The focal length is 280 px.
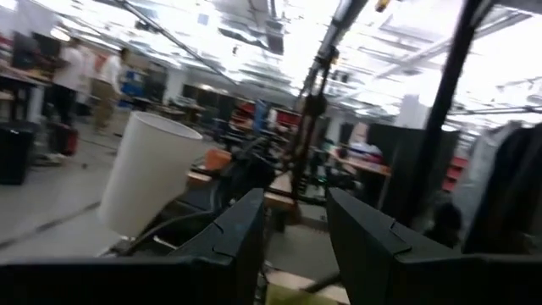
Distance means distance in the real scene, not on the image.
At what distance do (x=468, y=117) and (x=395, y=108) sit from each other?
1.293m

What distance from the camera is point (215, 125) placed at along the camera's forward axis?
5.467m

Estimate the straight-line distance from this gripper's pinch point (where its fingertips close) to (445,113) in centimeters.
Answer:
69.4

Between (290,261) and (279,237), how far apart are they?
48.1cm

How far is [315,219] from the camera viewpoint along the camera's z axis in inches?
147.64

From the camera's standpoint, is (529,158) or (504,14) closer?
(529,158)

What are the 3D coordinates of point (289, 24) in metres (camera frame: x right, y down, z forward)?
(0.273, -2.167, 4.533)

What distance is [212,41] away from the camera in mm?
5284

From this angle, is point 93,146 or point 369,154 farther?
point 93,146

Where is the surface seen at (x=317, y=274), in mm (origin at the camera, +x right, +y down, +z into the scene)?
(425, 1142, 2619)

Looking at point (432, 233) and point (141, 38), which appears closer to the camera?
point (432, 233)

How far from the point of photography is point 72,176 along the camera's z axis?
3.436 metres

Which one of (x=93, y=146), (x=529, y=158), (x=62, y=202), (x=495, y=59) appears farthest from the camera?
(x=93, y=146)

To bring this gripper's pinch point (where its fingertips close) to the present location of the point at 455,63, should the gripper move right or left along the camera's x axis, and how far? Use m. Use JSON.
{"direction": "right", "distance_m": 0.424}

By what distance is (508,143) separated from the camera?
2.120 meters

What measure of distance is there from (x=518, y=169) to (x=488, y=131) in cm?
52.2

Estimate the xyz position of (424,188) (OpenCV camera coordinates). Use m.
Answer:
(0.385, 0.085, 0.691)

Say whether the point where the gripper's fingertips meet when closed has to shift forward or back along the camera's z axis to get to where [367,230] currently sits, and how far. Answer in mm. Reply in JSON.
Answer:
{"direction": "back", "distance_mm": 38}

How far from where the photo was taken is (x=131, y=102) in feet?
18.063

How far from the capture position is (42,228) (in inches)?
89.01

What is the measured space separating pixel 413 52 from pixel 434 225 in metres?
3.135

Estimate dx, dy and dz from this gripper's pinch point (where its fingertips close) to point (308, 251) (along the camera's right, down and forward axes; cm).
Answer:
(38.7, 104.5, 291.6)

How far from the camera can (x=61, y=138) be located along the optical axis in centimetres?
387.9

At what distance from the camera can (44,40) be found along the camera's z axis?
12.667 feet

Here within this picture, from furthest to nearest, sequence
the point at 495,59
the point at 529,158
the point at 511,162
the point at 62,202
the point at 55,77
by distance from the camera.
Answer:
the point at 55,77 → the point at 495,59 → the point at 62,202 → the point at 511,162 → the point at 529,158

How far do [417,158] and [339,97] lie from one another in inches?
177.36
